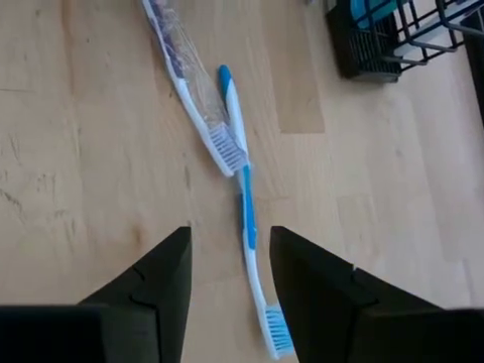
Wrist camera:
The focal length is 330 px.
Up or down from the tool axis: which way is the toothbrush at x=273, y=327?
Go down.
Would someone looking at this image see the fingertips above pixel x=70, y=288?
Yes.
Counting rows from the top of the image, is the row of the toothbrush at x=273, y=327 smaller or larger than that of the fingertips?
The row number is larger for the toothbrush at x=273, y=327.
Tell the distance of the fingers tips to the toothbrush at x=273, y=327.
That's about 0.131 m.
